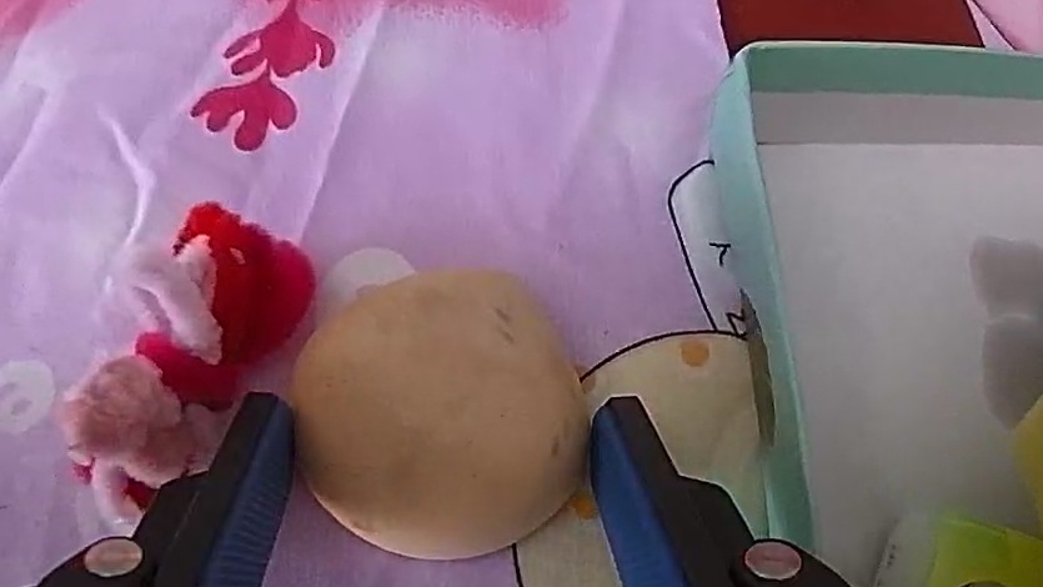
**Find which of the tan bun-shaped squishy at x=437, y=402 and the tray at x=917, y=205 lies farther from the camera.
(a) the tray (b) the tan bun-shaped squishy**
a

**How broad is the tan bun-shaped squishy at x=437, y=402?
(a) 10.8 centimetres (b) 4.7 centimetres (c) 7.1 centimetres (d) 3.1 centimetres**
b

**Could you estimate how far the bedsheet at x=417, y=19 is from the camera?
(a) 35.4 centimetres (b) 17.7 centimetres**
b

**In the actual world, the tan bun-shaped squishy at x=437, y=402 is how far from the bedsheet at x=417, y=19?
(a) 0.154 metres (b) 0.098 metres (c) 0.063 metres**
b

